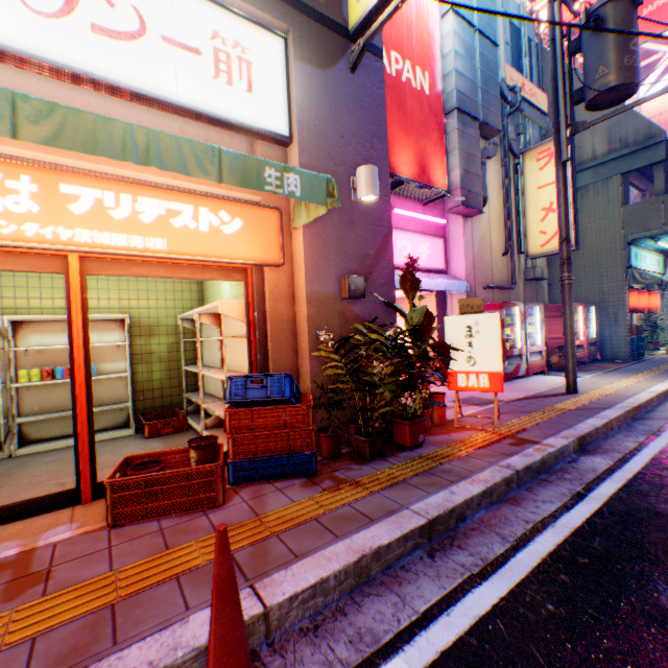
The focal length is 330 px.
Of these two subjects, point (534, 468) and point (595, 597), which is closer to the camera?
point (595, 597)

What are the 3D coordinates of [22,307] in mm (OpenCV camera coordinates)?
(-4857, -415, 5207)

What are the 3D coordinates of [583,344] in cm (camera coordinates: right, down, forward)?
(867, 38, 1158)

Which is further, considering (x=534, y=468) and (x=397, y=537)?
(x=534, y=468)

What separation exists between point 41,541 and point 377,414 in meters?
3.40

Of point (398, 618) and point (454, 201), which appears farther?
point (454, 201)

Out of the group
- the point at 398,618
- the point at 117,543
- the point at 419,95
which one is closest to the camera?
the point at 398,618

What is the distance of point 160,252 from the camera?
352 centimetres

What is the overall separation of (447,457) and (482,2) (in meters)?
12.3

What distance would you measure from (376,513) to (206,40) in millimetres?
5188

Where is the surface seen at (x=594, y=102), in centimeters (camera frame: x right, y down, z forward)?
(498, -442, 639)

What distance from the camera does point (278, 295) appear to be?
14.2 feet

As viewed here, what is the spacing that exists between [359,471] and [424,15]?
10585 mm

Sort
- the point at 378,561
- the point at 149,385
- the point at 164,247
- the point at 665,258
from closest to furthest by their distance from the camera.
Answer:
the point at 378,561 → the point at 164,247 → the point at 149,385 → the point at 665,258

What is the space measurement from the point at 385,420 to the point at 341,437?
0.65m

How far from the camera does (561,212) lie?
271 inches

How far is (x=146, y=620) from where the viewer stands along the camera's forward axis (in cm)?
182

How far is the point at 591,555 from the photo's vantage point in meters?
2.44

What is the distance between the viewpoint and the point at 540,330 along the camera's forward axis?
9750mm

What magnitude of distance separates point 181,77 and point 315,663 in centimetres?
506

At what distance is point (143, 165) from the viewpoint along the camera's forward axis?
261cm

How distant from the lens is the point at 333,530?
2.56m

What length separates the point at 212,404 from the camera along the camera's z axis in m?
5.24
